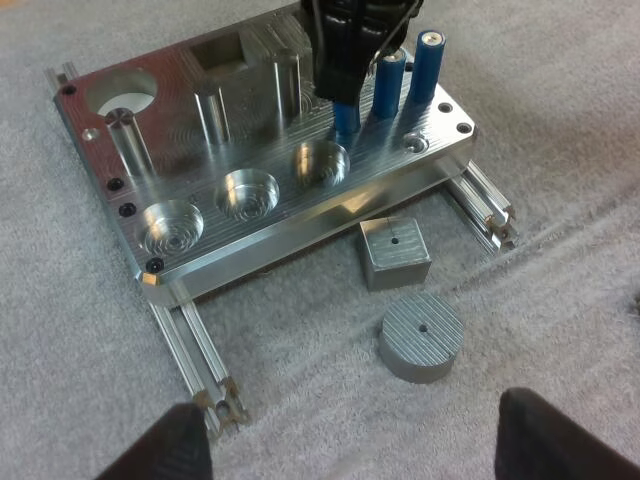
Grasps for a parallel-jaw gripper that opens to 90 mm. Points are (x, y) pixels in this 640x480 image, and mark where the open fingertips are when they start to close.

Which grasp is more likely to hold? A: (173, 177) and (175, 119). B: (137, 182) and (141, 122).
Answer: B

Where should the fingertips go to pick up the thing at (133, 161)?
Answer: [[101, 162], [163, 142]]

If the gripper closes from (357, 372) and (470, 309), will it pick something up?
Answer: Yes

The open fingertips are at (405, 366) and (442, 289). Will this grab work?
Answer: No

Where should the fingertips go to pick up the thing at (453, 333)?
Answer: [[364, 325], [472, 363]]

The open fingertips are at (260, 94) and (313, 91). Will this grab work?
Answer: Yes

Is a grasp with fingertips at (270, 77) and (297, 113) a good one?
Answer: Yes

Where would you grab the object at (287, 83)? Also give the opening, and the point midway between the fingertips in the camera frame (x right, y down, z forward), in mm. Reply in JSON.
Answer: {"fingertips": [[257, 94], [316, 92]], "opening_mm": 40, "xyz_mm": [-31, -106, 413]}

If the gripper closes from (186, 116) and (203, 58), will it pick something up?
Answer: No

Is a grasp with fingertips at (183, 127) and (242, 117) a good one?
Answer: Yes

